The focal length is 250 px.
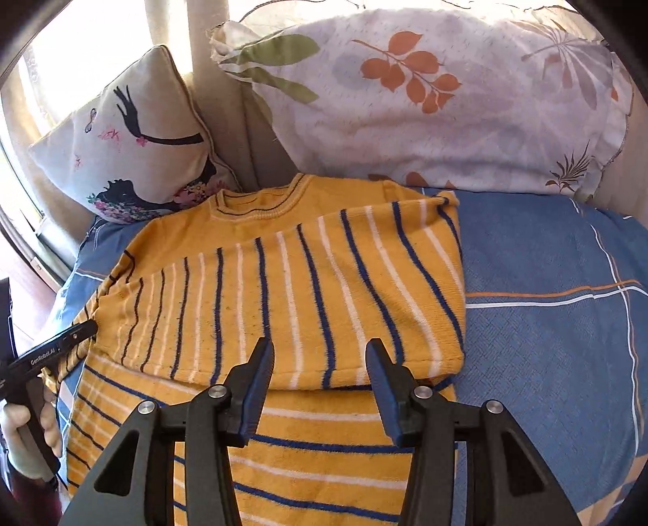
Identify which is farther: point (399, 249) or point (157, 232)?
point (157, 232)

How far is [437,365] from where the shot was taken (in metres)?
0.123

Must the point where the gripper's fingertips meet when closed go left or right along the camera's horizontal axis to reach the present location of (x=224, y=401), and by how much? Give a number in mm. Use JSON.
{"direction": "left", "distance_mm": 33}

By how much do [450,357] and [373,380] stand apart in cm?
5.7

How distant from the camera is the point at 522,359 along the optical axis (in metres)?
0.126

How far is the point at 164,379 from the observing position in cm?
17.4

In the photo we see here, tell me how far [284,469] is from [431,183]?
0.978 feet

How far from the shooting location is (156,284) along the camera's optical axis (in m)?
0.239

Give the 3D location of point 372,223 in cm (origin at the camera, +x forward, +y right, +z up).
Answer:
(19.2, 4.2, 4.3)

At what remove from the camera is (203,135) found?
249 millimetres

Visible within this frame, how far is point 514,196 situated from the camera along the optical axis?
21.0 cm

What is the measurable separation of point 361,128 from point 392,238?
0.120 m

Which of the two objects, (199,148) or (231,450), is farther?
(199,148)

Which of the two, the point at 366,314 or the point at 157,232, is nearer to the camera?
the point at 366,314

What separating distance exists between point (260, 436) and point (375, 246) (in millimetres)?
160

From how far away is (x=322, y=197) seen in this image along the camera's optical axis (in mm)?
253

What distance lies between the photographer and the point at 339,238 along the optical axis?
0.198 meters

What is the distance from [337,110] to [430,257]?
16.0 cm

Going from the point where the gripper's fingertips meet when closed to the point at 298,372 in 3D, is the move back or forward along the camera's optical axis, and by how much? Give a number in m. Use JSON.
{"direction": "forward", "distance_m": 0.024}

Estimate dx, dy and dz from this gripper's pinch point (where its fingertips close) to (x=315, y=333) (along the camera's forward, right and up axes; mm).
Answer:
(40, -5, -2)

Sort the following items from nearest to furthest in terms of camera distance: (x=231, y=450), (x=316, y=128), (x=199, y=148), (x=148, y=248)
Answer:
(x=231, y=450), (x=316, y=128), (x=199, y=148), (x=148, y=248)

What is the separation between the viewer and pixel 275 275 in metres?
0.207

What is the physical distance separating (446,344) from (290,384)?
10.0 centimetres

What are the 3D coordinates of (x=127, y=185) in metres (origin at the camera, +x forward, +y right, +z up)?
(0.250, -0.267, 0.129)

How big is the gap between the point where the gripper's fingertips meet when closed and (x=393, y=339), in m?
0.047

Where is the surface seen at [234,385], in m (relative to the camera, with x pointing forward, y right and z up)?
(0.081, -0.031, -0.039)

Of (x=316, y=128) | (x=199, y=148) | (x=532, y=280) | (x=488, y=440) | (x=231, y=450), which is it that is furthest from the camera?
(x=199, y=148)
